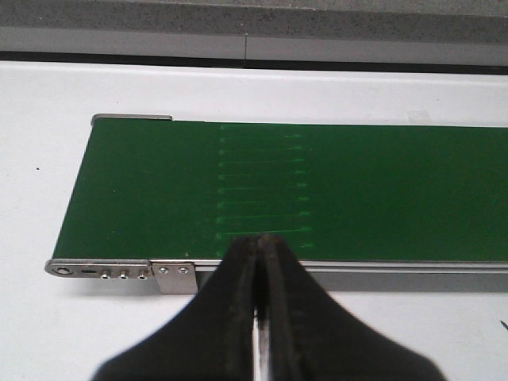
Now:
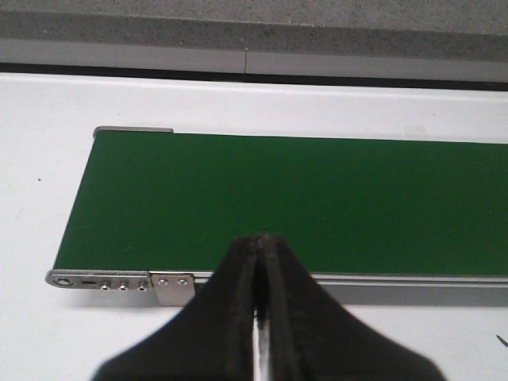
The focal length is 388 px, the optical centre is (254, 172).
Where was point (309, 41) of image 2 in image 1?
[310, 25]
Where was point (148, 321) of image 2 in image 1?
[148, 309]
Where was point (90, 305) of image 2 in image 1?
[90, 294]
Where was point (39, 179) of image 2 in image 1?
[37, 168]
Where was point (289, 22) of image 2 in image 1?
[290, 6]
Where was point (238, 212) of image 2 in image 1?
[238, 199]
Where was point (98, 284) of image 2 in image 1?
[97, 273]
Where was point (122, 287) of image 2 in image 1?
[122, 276]
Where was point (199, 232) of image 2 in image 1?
[199, 220]
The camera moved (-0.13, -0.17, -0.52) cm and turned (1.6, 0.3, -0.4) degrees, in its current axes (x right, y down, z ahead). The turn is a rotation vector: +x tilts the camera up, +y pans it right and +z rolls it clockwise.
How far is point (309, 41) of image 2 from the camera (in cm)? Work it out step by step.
Match in image 1: (310, 25)
Lens distortion: small
Corrected for the turn = (310, 25) rotated by (-1.6, -0.3, 0.4) degrees = (308, 38)
Shift in y = 38 − 41 = -3 px, too small to triangulate
Estimated depth ≈ 49.8 cm
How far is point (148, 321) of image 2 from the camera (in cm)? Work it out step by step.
Match in image 1: (148, 309)
Lens distortion: small
Corrected for the turn = (148, 309) rotated by (-1.6, -0.3, 0.4) degrees = (144, 321)
Shift in x = 144 − 148 = -4 px, too small to triangulate
Estimated depth ≈ 35.1 cm
